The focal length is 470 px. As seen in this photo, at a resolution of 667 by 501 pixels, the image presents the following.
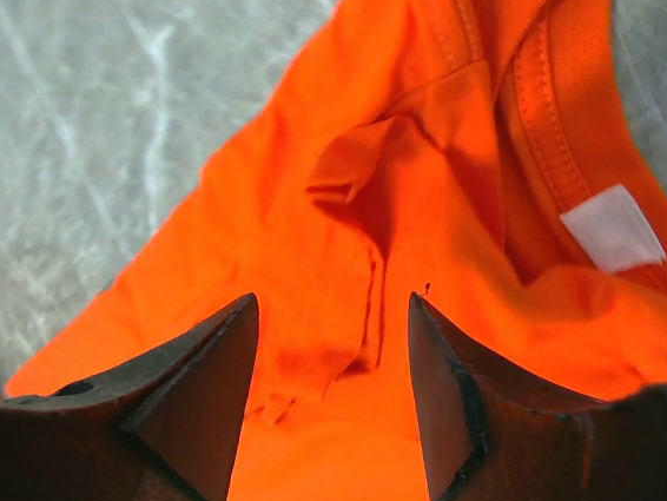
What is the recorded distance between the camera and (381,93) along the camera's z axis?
171mm

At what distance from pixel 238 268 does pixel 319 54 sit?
12.3 centimetres

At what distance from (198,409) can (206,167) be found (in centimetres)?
16.9

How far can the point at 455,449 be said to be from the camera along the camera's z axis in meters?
0.081

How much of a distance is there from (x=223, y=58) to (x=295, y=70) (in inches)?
2.04

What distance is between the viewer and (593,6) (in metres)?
0.140

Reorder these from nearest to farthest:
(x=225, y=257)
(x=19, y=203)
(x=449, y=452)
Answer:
(x=449, y=452) < (x=225, y=257) < (x=19, y=203)

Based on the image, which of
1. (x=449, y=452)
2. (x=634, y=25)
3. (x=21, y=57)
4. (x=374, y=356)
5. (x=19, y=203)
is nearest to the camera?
(x=449, y=452)

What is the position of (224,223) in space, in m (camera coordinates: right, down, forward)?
(-0.059, -0.015, 0.252)

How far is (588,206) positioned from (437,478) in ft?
0.349

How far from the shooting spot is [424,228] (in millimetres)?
177

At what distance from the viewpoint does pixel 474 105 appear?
6.15 inches

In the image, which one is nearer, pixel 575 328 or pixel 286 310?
pixel 575 328

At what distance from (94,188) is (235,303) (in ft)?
0.792

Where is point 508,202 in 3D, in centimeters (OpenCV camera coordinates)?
(6.3, -1.7, 16.5)

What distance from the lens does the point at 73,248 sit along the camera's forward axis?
369mm

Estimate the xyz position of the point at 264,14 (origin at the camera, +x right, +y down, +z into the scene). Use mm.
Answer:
(-31, -107, 209)

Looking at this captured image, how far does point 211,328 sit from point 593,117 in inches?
5.29

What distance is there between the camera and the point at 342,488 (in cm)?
27.5

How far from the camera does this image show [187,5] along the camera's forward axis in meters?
0.232

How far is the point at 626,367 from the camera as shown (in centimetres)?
15.4

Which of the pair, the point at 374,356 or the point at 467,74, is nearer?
the point at 467,74

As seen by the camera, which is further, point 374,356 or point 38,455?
point 374,356
